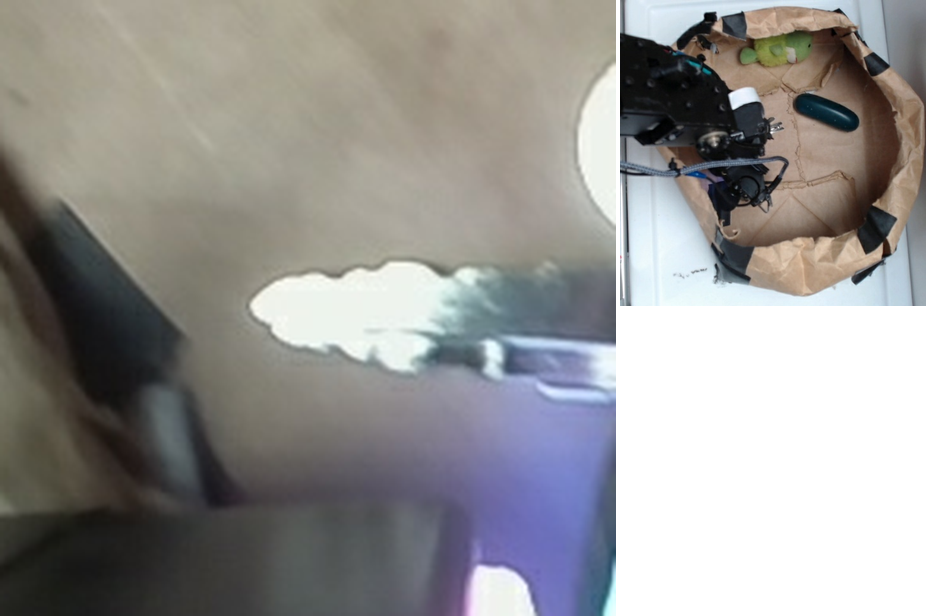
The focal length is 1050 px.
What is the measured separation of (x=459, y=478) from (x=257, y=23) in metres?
0.04

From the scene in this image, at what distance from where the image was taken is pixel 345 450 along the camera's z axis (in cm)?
7.6

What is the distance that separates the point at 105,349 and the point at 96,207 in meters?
0.01

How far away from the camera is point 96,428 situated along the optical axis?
0.07 m

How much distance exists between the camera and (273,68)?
0.246 ft

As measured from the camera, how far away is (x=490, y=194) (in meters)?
0.07

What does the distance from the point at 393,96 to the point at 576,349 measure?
22 millimetres

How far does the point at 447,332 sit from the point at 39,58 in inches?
1.42

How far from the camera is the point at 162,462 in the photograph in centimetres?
7.7

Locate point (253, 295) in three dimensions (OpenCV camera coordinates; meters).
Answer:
(-0.004, -0.001, 0.077)

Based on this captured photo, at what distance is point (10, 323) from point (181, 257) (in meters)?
0.01

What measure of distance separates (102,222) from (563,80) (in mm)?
35

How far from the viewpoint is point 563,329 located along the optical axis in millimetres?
70

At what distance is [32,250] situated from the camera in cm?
8.0

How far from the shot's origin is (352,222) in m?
0.07

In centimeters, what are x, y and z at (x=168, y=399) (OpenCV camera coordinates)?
(-1.0, 0.7, 7.8)

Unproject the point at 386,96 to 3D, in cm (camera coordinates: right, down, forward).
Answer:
(0.5, -1.5, 7.3)

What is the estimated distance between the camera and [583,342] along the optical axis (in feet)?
0.23
